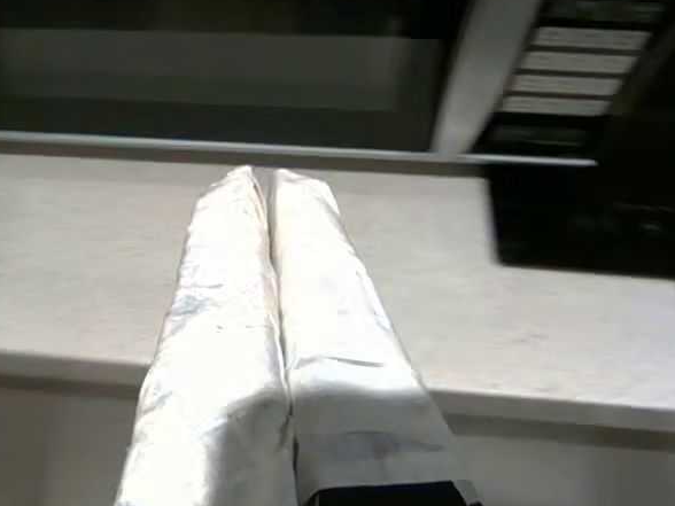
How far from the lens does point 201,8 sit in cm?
45.2

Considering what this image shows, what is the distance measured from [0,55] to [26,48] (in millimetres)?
21

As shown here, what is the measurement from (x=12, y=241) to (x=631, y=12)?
439mm

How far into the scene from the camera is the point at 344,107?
0.534 metres

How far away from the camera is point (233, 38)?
1.555 ft

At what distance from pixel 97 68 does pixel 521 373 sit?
35.0 cm

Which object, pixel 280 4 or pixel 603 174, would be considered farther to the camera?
pixel 603 174

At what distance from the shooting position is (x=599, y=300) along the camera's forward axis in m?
0.565

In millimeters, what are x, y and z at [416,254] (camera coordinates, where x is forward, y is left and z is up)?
(566, -53, 0)

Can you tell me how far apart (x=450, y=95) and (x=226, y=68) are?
6.01 inches

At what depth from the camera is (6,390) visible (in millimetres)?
576

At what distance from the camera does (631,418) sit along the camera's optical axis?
539mm

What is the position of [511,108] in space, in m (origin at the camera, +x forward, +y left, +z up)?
(0.545, -0.115, 0.100)

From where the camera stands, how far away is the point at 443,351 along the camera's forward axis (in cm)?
52.9

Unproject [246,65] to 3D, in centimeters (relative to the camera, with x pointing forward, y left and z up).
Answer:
(49.6, 6.2, 12.5)

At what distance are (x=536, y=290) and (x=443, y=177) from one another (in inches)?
4.39

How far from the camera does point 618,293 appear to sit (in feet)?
1.869

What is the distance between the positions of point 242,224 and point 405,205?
0.480 meters

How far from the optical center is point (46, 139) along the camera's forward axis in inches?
21.22

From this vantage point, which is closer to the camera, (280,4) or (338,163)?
(280,4)
